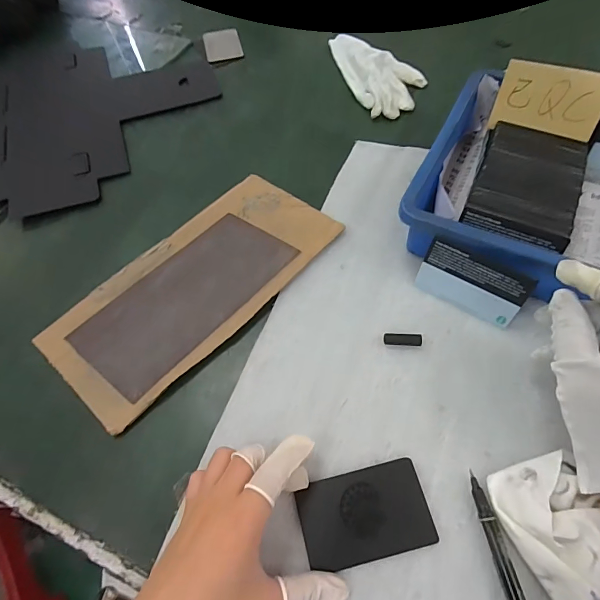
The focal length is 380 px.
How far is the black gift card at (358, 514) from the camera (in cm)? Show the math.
Edges: (302, 533), (425, 498)
Actual span ≈ 8.7 cm
Span in the image = √((425 - 302)² + (533 - 498)²) = 128 px
Depth = focal length · actual span / span in the image = 380 · 8.7 / 128 = 25.8 cm
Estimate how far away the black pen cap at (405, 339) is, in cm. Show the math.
Edges: (383, 339), (422, 340)
Actual span ≈ 3.3 cm
Span in the image = √((422 - 383)² + (340 - 339)²) = 39 px
Depth = focal length · actual span / span in the image = 380 · 3.3 / 39 = 32.2 cm
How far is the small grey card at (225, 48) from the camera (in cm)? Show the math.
Edges: (204, 49), (240, 41)
Actual span ≈ 5.8 cm
Span in the image = √((240 - 204)² + (49 - 41)²) = 37 px
Depth = focal length · actual span / span in the image = 380 · 5.8 / 37 = 59.6 cm
